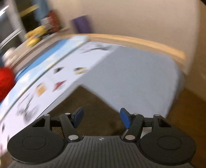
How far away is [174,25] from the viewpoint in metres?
0.533

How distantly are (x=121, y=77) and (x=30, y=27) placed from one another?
7.329 feet

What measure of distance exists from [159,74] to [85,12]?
1298 millimetres

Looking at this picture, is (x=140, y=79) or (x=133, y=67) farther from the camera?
(x=133, y=67)

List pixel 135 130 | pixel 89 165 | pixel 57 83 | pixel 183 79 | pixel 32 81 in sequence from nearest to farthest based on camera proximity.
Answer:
pixel 89 165 → pixel 135 130 → pixel 183 79 → pixel 57 83 → pixel 32 81

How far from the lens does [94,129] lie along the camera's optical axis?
0.256 metres

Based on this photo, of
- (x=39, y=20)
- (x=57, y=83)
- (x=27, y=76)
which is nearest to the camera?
(x=57, y=83)

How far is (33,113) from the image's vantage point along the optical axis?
0.371m

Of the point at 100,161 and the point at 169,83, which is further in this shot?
the point at 169,83

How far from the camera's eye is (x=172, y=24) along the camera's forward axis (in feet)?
1.759

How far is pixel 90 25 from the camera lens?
118.6 cm

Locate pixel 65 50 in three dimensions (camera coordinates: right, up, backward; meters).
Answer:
(-0.314, 0.321, -0.763)

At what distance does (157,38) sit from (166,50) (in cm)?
54.2

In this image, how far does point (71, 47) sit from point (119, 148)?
850mm

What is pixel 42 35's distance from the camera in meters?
1.135

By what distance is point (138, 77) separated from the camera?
35.4 centimetres

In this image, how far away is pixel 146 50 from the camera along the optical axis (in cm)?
47.1

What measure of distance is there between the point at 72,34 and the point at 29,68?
0.667 meters

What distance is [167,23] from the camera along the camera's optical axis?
0.569 metres

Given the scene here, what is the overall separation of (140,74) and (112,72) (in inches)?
4.82

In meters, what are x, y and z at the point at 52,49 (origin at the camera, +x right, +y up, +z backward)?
(-0.585, 0.447, -0.988)

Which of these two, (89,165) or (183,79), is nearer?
(89,165)

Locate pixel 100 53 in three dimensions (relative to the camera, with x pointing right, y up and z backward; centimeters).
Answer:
(-0.5, 19.8, -55.7)
